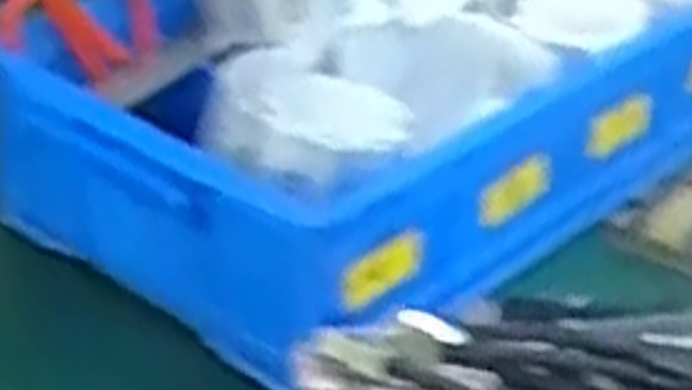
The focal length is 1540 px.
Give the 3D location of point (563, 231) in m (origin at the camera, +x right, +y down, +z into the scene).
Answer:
(0.100, 0.017, 0.706)

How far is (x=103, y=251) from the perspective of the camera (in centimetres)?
66.0

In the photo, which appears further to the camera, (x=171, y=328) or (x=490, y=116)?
(x=171, y=328)

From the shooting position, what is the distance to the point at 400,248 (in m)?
0.61

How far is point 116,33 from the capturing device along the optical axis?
0.77m

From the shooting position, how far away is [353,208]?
0.57m

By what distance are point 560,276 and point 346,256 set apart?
6.41 inches

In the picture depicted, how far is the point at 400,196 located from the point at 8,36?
0.659 feet

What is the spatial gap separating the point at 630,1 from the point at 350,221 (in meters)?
0.22

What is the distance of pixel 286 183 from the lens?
0.59 m

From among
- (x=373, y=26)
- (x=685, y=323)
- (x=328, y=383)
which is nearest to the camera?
(x=328, y=383)

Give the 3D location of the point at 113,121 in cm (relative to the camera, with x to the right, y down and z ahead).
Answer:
(-10.9, -3.5, 72.6)

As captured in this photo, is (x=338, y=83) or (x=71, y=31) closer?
(x=338, y=83)

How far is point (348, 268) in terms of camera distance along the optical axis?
584 mm

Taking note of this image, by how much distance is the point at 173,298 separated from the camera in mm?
635

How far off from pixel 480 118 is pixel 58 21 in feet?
0.69

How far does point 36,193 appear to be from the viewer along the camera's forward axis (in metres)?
0.67

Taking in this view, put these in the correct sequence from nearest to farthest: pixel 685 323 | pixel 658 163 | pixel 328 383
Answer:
1. pixel 328 383
2. pixel 685 323
3. pixel 658 163

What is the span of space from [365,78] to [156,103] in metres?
0.10

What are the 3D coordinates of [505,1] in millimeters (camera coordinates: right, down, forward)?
(76, -92, 727)

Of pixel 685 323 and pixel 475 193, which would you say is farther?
pixel 475 193

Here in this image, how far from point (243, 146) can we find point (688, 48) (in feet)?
0.82

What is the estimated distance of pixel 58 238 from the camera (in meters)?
0.67
